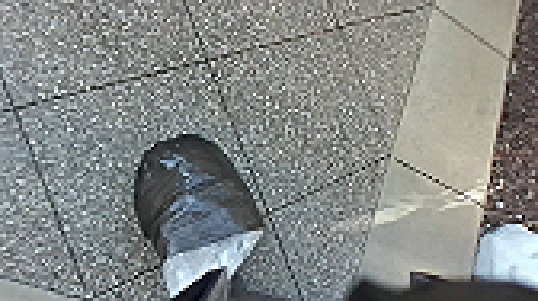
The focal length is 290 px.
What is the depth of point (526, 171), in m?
1.526
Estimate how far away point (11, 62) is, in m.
0.819
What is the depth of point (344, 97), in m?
1.168
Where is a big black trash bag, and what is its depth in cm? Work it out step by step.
Position in the image: (193, 206)
Endpoints: (148, 236), (248, 193)
Size in pixels = √((248 - 148)² + (236 - 193)²) = 109 px
Actual size ≈ 24.9 cm
Depth = focal length × actual size / size in pixels = 290 × 24.9 / 109 = 66.2 cm
